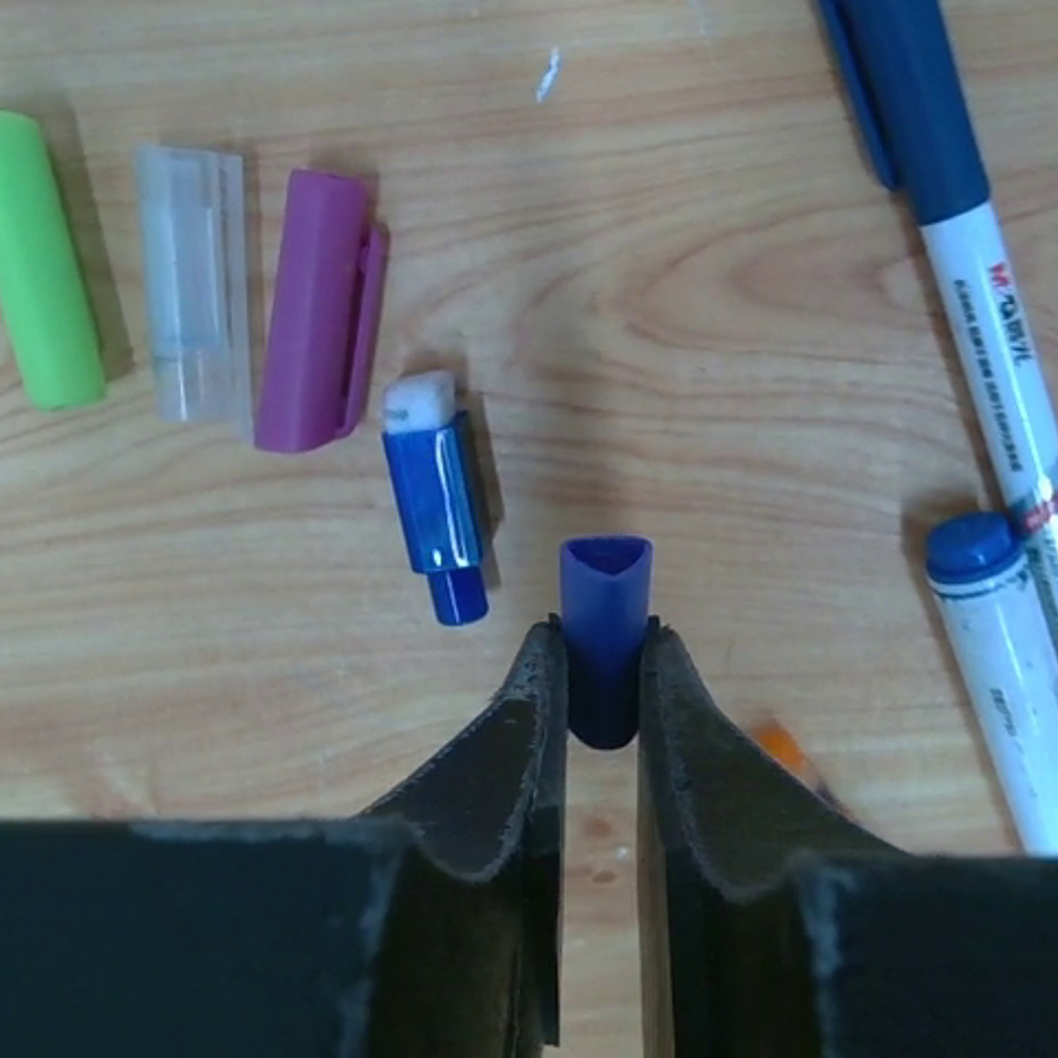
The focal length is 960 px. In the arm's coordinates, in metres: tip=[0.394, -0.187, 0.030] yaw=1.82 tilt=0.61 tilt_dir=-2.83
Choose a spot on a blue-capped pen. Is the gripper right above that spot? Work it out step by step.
Blue-capped pen: pixel (424, 419)
Where the gripper would land: (613, 612)
Offset right in the picture ≈ -0.028 m
Offset up in the picture ≈ 0.035 m
Picture right, in the arm's axes = (cos(yaw), sin(yaw)) = (cos(1.82), sin(1.82)) = (-0.247, 0.969)
Picture up, in the arm's axes = (-sin(yaw), cos(yaw)) = (-0.969, -0.247)
Move = offset right × picture right + offset up × picture up = -0.028 × (-0.247, 0.969) + 0.035 × (-0.969, -0.247) = (-0.027, -0.036) m
Goal = tip + move = (0.394, -0.187) + (-0.027, -0.036) = (0.367, -0.223) m
Distance to move = √((-0.027)² + (-0.036)²) = 0.045 m
Lined up (within 0.02 m)? 0.045 ≥ 0.02, so no
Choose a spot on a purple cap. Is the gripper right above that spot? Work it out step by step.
Purple cap: pixel (331, 254)
Where the gripper would land: (613, 612)
Offset right in the picture ≈ -0.042 m
Offset up in the picture ≈ 0.059 m
Picture right, in the arm's axes = (cos(yaw), sin(yaw)) = (cos(1.82), sin(1.82)) = (-0.247, 0.969)
Picture up, in the arm's axes = (-sin(yaw), cos(yaw)) = (-0.969, -0.247)
Move = offset right × picture right + offset up × picture up = -0.042 × (-0.247, 0.969) + 0.059 × (-0.969, -0.247) = (-0.047, -0.055) m
Goal = tip + move = (0.394, -0.187) + (-0.047, -0.055) = (0.347, -0.242) m
Distance to move = √((-0.047)² + (-0.055)²) = 0.072 m
Lined up (within 0.02 m)? 0.072 ≥ 0.02, so no
